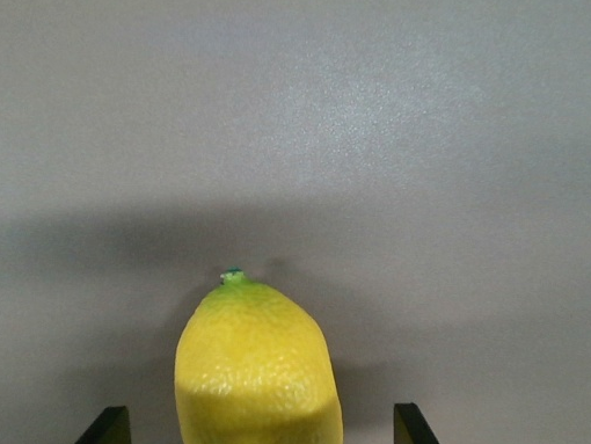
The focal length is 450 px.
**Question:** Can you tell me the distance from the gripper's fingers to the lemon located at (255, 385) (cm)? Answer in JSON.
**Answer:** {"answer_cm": 2.3}

